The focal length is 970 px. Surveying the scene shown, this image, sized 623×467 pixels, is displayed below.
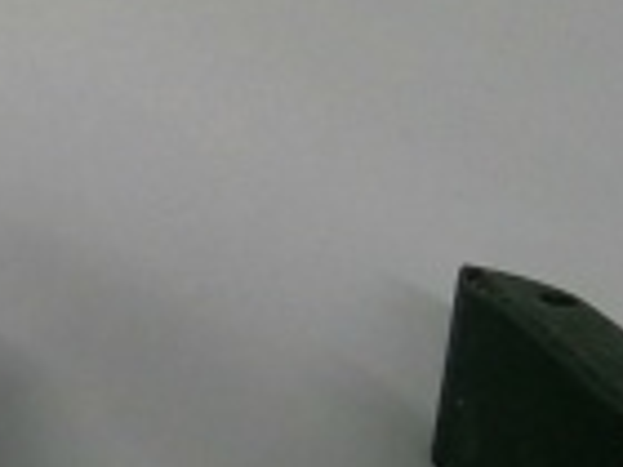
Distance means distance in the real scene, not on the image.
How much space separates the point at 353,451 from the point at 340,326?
0.01m

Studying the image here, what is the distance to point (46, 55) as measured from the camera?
0.437 feet

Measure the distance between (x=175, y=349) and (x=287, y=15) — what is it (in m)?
0.06

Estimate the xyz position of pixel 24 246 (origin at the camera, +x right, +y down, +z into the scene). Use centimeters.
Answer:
(-3.5, 0.2, 11.6)

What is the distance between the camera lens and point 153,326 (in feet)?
0.37

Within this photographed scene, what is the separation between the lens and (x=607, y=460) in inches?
2.80

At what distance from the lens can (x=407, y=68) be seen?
14.3 centimetres

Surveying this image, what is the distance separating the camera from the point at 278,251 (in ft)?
0.40

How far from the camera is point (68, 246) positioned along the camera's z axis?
0.385 feet

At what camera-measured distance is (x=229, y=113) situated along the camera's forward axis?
0.436 feet

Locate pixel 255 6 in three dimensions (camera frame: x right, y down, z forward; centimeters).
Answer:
(-0.9, -3.3, 14.5)

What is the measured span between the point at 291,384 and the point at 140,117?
0.140 feet

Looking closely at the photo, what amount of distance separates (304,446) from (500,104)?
5.9 cm

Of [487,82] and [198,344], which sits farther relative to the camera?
[487,82]

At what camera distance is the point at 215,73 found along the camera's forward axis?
0.14 meters

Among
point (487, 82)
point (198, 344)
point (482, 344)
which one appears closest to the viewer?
point (482, 344)

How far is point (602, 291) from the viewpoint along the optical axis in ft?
0.42

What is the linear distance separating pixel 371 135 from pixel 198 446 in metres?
0.05

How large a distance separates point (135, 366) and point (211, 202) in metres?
0.03

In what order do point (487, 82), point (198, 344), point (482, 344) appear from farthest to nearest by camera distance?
point (487, 82) > point (198, 344) > point (482, 344)

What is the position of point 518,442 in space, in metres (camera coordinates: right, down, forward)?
(0.016, 0.017, 0.082)

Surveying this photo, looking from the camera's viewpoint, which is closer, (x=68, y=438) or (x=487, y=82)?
(x=68, y=438)
